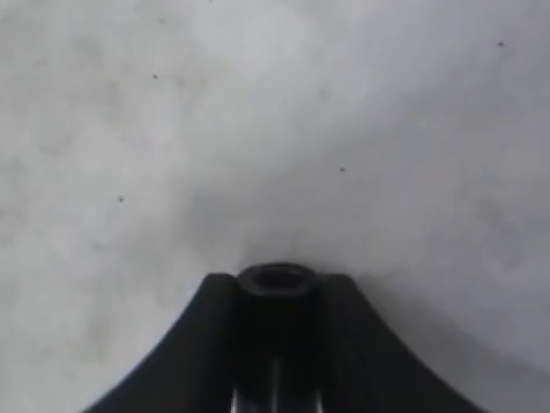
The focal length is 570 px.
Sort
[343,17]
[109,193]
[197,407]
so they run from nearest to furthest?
[197,407]
[343,17]
[109,193]

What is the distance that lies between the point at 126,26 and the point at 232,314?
0.226 ft

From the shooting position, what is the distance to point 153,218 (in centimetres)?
13.5

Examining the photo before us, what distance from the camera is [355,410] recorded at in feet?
0.28

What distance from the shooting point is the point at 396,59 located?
0.11 meters

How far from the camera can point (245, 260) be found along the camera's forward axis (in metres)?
0.13

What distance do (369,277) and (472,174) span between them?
31mm

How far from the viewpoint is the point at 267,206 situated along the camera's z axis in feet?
0.42

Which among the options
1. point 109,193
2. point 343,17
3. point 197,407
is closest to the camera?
point 197,407

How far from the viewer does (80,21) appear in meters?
0.13

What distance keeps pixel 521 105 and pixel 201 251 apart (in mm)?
75

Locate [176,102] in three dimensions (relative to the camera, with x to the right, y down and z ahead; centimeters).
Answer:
(-2.2, -2.4, 12.7)

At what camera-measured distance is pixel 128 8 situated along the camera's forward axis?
0.13m

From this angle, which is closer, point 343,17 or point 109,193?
point 343,17

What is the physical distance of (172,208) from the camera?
133mm

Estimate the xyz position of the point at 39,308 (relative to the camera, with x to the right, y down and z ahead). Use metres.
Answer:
(-0.059, 0.025, 0.148)

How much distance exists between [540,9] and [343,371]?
0.245 feet

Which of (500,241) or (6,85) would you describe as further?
(6,85)

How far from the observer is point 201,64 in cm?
12.4

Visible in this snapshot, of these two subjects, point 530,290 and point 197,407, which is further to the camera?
point 530,290

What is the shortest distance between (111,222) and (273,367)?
0.177 ft

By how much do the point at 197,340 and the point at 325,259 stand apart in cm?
4.3

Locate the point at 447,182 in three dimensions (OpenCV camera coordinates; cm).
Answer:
(3.5, -0.5, 11.6)
